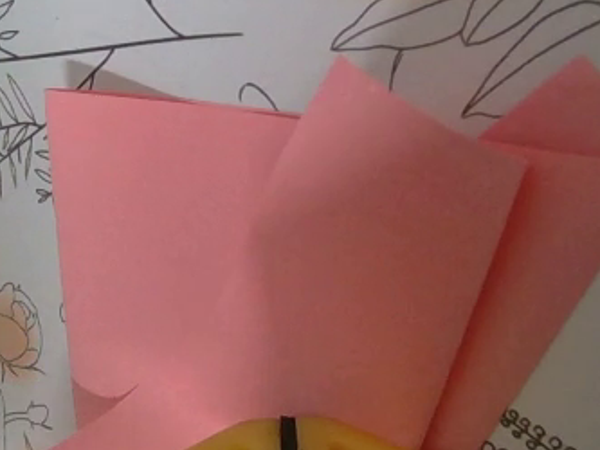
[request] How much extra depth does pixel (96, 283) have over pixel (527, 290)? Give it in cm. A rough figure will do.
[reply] 4 cm
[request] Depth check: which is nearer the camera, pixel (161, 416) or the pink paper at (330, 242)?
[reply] the pink paper at (330, 242)
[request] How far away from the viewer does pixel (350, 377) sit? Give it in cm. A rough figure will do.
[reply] 9 cm
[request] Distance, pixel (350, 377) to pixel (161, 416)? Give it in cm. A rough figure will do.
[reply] 4 cm
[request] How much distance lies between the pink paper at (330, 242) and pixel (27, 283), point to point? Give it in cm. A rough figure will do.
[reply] 7 cm
